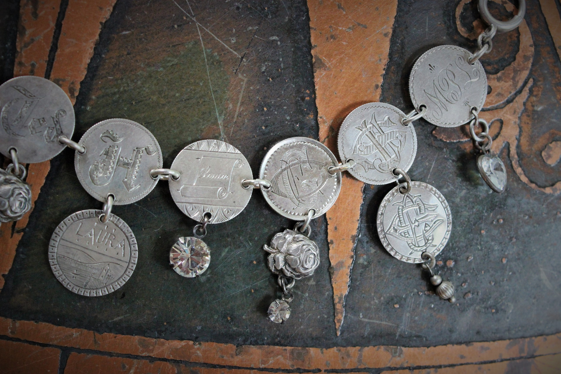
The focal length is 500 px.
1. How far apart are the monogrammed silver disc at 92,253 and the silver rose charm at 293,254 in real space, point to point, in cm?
around 4.2 centimeters
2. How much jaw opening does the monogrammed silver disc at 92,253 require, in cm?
around 1.8 centimeters
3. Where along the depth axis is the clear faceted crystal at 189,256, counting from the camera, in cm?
around 10.5 centimeters
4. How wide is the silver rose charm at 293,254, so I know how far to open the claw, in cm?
around 1.2 centimeters
